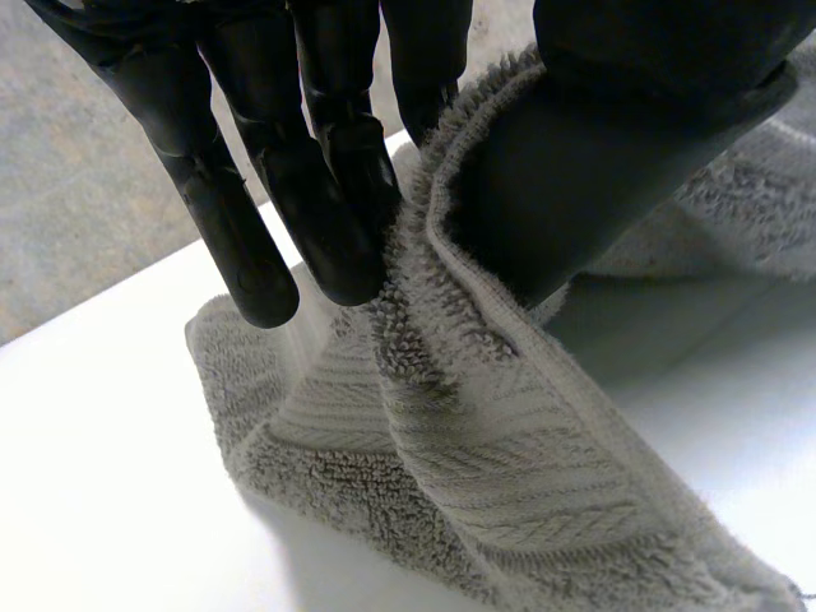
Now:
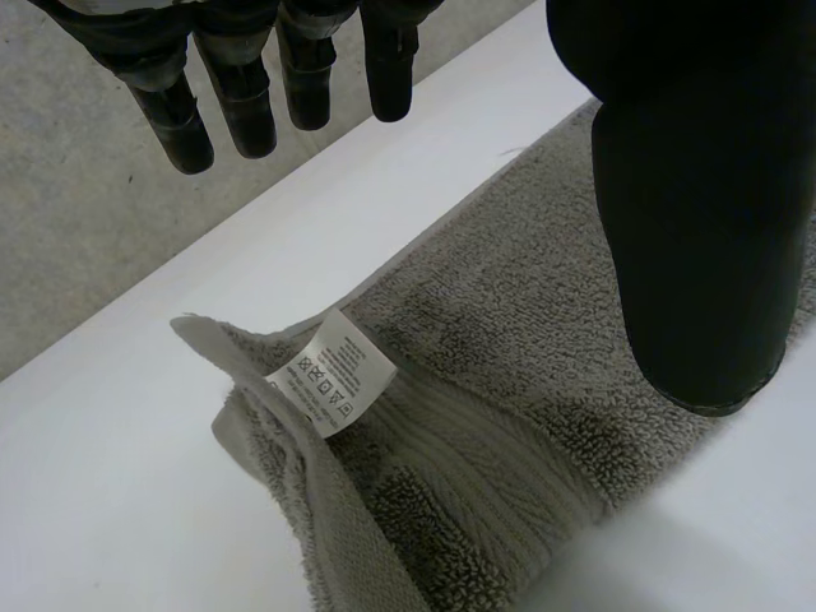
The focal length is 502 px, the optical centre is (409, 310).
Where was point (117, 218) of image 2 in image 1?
[168, 183]
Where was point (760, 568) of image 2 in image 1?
out of view
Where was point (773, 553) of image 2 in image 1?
out of view
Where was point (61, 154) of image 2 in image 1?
[123, 113]
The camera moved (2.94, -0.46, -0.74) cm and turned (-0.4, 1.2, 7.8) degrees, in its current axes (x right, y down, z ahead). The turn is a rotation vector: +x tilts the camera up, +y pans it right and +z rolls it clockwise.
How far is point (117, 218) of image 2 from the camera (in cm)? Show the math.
Match in image 1: (168, 183)
Lens distortion: small
Without the rotation = (168, 183) rotated by (0.4, -1.2, -7.8) degrees = (139, 213)
Disparity in x = 139 − 117 = 22 px
Pixels from centre = 139 − 409 = -270 px
Depth = (focal length × move right − pixels from centre × move ahead) / disparity = (502 × 2.94 − (-270) × (-0.74)) / 22 = (1475.88 − 199.8) / 22 = 1276.08 / 22 = 58.0 cm
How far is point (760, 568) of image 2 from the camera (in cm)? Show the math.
Match in image 1: out of view, so can't triangulate
Depth ≈ 19.1 cm
